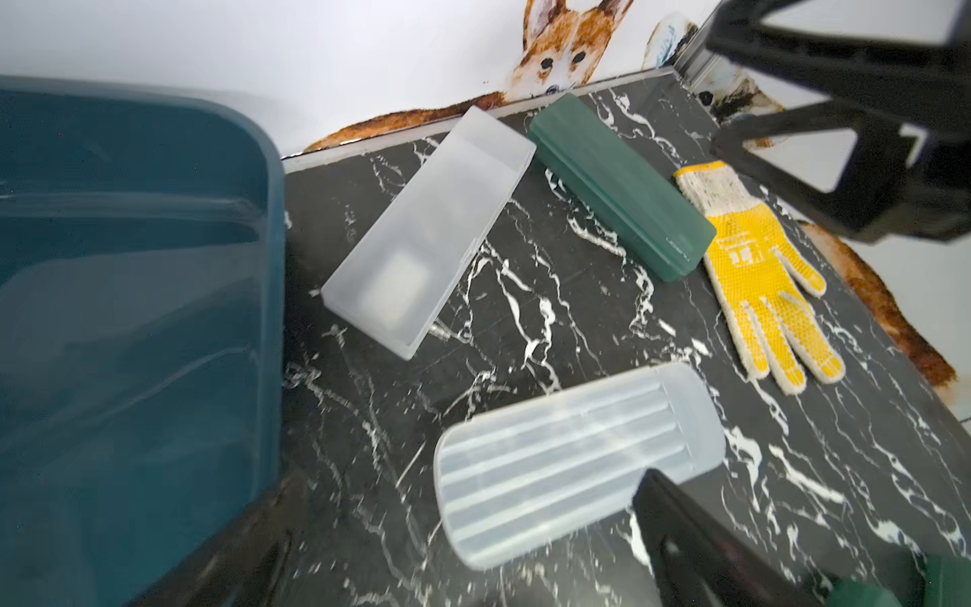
### What would it take, sideways and vertically, for the arm to point at the dark green case seen at (638, 205)?
1) left by 5.9 inches, up by 0.7 inches
2) right by 5.9 inches, up by 0.7 inches
2) right by 5.9 inches, up by 0.7 inches

### what's the side-to-side gap from the fingers to the yellow glove
1) right by 11.3 inches
2) left by 11.3 inches
1) right by 11.3 inches

### From the camera, how far is the yellow glove?
1) 13.7 inches
2) 26.2 inches
3) 7.1 inches
1) 13.7 inches

### What's the depth of the dark green case seen at (638, 205) in this frame?
1) 12.1 inches
2) 5.9 inches
3) 25.0 inches
1) 12.1 inches

